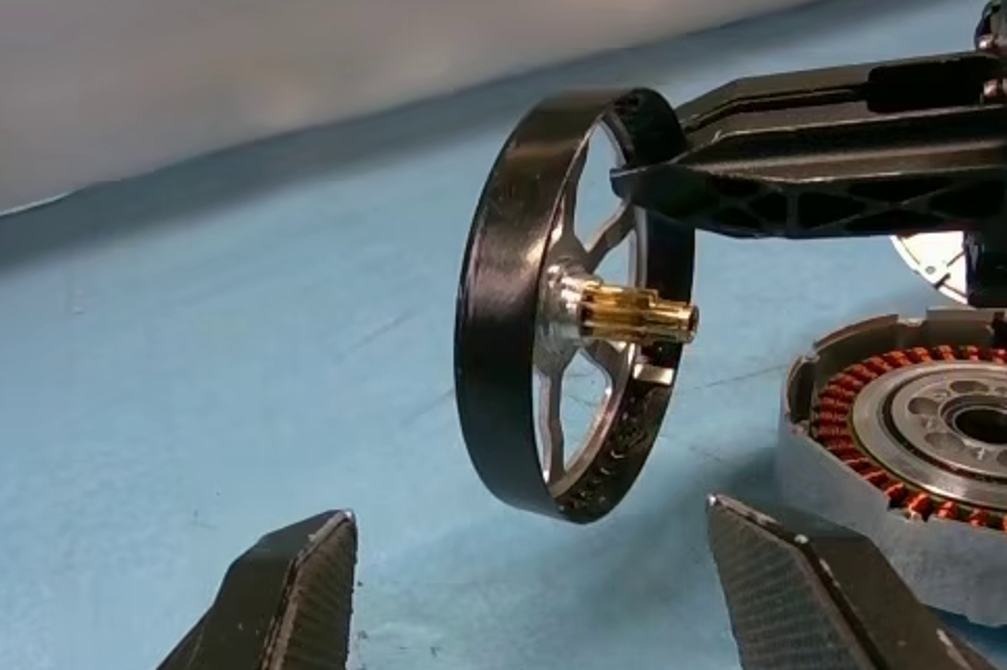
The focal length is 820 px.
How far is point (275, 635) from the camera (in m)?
0.076
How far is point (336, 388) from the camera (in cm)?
29.3
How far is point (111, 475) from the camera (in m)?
0.273
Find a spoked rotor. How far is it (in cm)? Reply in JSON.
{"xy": [539, 308], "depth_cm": 13.4}
